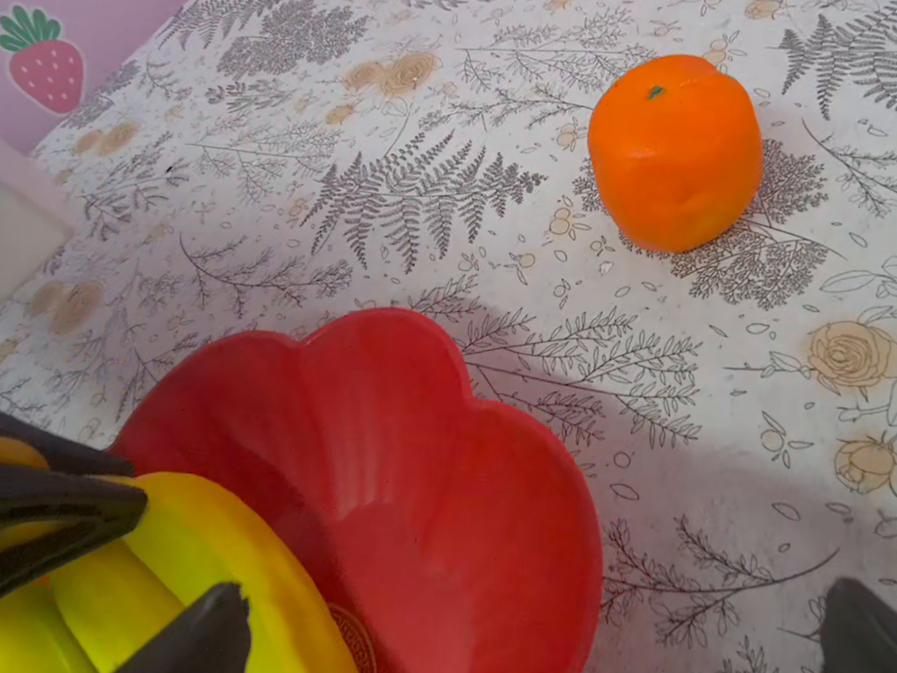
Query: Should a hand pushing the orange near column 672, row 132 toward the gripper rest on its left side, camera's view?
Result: no
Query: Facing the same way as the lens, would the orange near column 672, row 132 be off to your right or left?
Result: right
